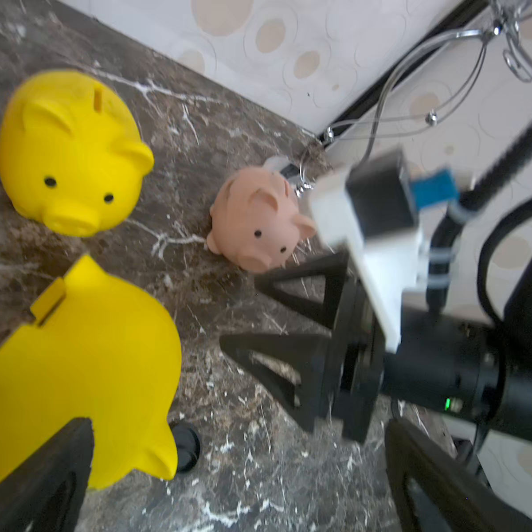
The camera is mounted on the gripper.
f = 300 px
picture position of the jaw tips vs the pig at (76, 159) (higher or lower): lower
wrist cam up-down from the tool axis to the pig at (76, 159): 0.058 m up
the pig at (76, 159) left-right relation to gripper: left
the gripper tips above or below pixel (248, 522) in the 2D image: above
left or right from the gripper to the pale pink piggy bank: right
